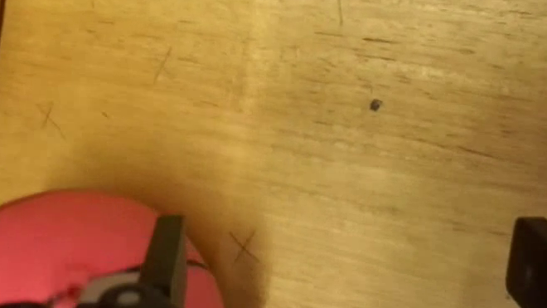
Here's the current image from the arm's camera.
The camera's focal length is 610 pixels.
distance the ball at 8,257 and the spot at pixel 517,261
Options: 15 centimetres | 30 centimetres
15 centimetres
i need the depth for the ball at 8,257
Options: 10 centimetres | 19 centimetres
19 centimetres
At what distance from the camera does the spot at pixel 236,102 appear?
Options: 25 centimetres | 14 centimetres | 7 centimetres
25 centimetres
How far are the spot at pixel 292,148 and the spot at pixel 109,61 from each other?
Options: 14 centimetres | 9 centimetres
9 centimetres
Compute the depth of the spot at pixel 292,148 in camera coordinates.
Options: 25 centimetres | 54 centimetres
25 centimetres
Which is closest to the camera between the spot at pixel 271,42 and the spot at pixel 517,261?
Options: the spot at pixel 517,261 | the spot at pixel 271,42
the spot at pixel 517,261
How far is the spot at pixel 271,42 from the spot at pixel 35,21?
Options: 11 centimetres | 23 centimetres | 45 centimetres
11 centimetres
